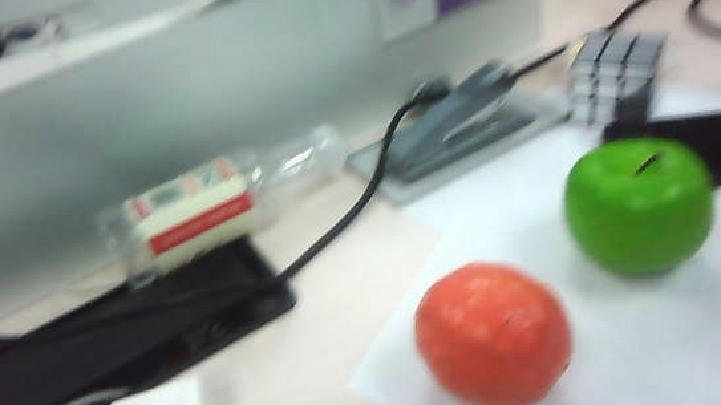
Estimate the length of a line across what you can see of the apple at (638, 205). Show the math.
Physical span ≈ 8.0 cm
Opposite edges: (638, 138), (638, 274)
Span in pixels = 274 - 138 = 136 px
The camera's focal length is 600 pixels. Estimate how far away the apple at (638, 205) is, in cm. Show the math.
Distance = focal length * physical span / span in pixels = 600 * 8.0 / 136 = 35.3 cm
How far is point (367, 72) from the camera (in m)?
0.531
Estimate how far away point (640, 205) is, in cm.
33.0
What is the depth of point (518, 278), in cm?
30.3
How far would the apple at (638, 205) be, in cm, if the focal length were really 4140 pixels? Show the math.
Distance = focal length * physical span / span in pixels = 4140 * 8.0 / 136 = 243.5 cm
